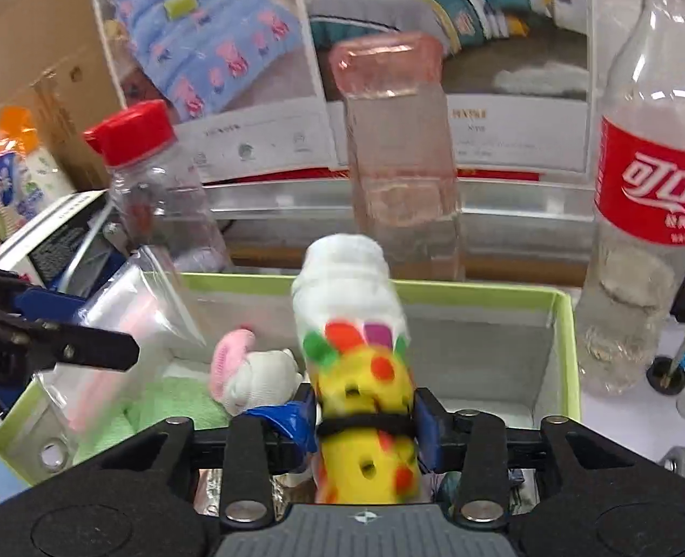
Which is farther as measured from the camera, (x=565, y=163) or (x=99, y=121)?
(x=99, y=121)

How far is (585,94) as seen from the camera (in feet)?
0.73

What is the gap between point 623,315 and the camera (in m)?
0.17

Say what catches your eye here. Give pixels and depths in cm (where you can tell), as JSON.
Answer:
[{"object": "green-rimmed box", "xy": [478, 293], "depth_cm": 17.4}, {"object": "cola bottle", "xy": [652, 185], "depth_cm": 12.2}, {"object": "rolled sock", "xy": [360, 373], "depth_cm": 12.0}, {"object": "green cloth", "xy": [170, 406]}]

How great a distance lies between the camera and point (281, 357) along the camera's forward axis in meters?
0.21

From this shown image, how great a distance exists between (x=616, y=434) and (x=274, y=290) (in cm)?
21.3

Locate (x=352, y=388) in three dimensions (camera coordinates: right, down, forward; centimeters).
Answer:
(0.3, 3.3, 11.9)

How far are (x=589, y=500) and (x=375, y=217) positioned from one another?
0.557ft

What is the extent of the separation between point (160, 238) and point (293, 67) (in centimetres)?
16.0

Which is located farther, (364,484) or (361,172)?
(361,172)

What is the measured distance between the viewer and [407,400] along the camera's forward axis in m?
0.12

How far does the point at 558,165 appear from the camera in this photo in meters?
0.26

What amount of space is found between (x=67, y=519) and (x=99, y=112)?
0.45 metres

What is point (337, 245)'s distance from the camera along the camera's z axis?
0.492ft

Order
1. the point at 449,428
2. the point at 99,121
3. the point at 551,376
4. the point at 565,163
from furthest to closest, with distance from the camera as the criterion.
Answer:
the point at 99,121
the point at 565,163
the point at 551,376
the point at 449,428

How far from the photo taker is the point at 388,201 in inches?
7.65

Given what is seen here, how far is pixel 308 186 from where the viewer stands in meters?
0.27

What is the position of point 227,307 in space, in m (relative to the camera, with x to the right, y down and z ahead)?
(-0.069, 0.017, 0.235)
